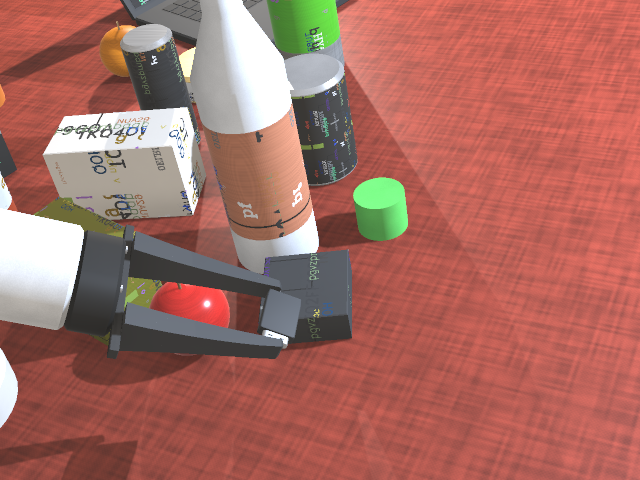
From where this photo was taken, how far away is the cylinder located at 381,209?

The depth is 821 mm.

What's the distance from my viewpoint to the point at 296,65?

It's 889 mm away.

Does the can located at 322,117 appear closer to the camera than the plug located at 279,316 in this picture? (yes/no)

no

